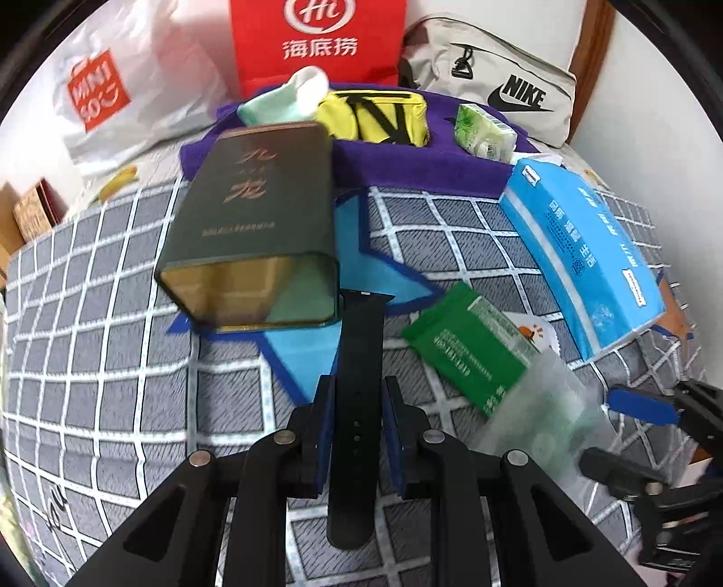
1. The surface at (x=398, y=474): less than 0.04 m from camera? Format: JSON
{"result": false}
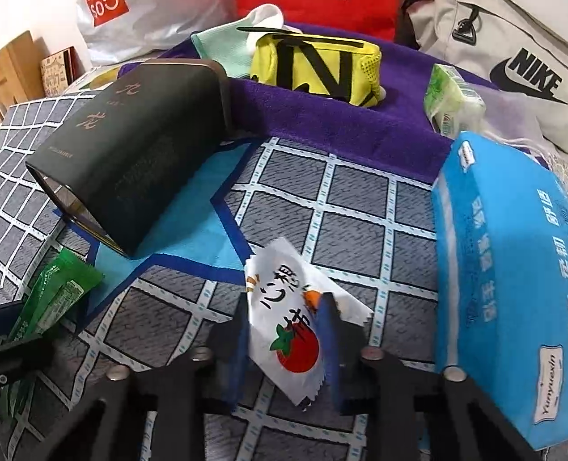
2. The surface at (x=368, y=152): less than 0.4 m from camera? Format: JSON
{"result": true}
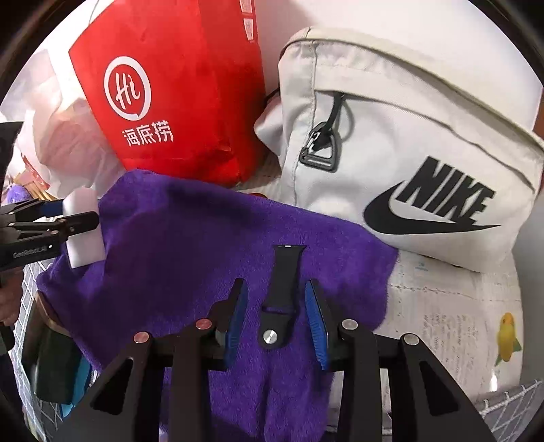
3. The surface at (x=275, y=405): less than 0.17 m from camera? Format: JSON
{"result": true}
